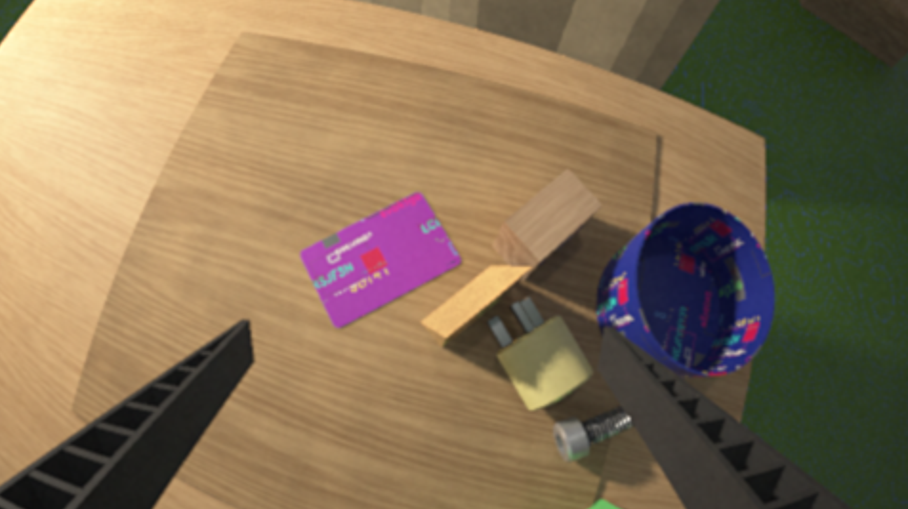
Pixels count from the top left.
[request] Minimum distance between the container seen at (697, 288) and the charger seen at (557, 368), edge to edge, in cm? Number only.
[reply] 2.3
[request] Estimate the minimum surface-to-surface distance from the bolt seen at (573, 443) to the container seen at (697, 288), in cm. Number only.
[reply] 2.0
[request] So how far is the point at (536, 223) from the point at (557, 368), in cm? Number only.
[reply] 7.7
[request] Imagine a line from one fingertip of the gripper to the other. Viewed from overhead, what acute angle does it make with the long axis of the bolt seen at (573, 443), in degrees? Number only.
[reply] 17
